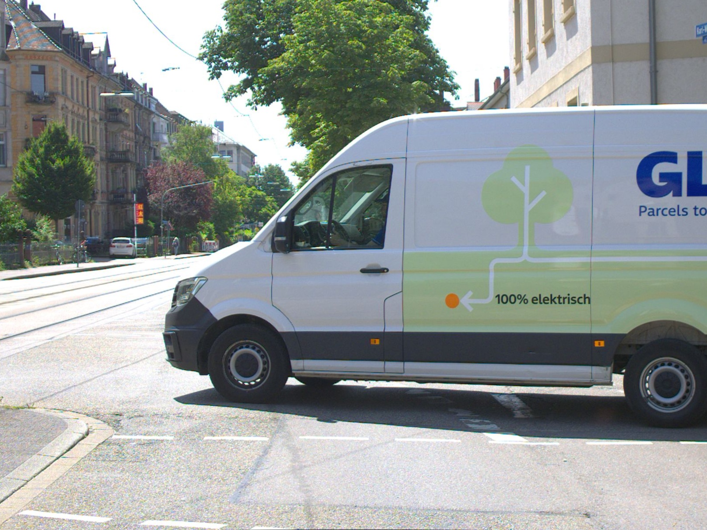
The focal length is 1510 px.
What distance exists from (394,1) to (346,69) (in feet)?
38.5

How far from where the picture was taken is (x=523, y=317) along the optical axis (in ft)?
40.4

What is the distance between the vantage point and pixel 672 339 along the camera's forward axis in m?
12.1

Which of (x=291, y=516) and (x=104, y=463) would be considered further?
(x=104, y=463)

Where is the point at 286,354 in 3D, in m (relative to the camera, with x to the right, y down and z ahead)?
(-0.58, 0.77, 13.06)

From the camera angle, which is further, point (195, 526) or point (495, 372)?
point (495, 372)

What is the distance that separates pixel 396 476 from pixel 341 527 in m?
1.57

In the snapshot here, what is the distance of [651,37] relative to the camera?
2296 centimetres

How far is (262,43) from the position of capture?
60295 millimetres

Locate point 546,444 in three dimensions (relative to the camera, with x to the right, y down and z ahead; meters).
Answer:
(1.44, 1.33, 11.35)

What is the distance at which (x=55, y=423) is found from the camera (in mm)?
11589

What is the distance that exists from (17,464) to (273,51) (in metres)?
52.6

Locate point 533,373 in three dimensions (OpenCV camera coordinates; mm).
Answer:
(1460, 874, 12292)

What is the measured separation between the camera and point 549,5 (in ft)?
102

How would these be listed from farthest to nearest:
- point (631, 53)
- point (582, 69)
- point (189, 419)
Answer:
point (582, 69), point (631, 53), point (189, 419)

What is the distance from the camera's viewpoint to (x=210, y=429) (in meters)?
11.7

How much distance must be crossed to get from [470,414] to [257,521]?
5.00 metres

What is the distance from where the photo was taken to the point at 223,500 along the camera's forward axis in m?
8.74

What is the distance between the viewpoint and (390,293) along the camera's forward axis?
41.8 ft

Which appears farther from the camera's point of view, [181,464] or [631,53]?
[631,53]

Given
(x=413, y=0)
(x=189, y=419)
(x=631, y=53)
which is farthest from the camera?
(x=413, y=0)

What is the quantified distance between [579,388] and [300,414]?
7.65 feet

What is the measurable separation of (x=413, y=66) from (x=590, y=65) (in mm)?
28483
